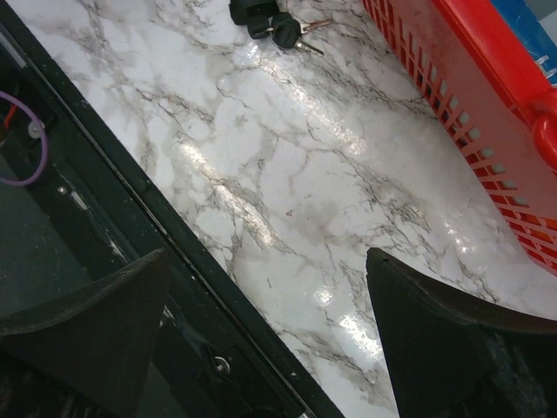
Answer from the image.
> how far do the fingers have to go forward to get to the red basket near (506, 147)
8.7 cm
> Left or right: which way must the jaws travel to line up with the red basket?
Right
